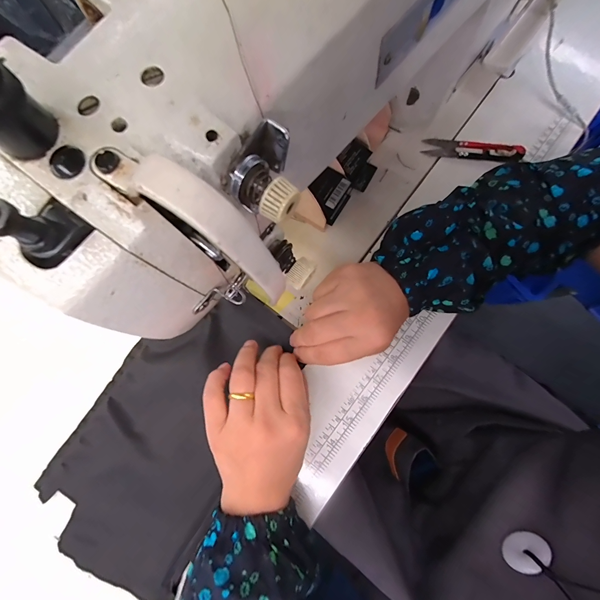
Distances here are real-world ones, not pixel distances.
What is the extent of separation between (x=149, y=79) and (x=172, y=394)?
27.3 cm

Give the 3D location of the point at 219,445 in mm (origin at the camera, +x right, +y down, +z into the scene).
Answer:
(-61, 110, 223)

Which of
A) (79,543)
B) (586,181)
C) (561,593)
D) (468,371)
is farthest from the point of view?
(468,371)

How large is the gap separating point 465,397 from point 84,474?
0.456m

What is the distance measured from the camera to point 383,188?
33.0cm

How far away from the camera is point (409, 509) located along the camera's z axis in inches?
14.85

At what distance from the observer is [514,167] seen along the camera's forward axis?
0.912ft

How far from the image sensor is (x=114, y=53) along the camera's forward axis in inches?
4.02

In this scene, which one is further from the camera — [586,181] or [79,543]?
[79,543]

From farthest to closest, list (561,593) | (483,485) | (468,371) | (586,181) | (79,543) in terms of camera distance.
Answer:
(468,371) > (483,485) > (79,543) > (586,181) > (561,593)

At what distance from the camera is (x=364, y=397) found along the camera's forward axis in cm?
29.5

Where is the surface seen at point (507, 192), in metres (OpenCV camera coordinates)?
(0.185, -0.096, 0.263)

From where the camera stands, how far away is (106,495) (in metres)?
0.281

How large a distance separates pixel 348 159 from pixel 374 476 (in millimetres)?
409

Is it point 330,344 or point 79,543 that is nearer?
point 330,344

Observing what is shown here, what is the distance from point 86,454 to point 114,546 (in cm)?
8.7

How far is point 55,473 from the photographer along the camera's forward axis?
286 mm

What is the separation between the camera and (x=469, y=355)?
18.08 inches

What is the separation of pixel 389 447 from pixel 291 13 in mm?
447

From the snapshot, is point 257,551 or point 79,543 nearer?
point 257,551

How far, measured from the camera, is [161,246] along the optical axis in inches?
4.24

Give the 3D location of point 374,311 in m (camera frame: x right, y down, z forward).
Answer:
(0.056, 0.009, 0.221)

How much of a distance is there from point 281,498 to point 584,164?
37.3 cm
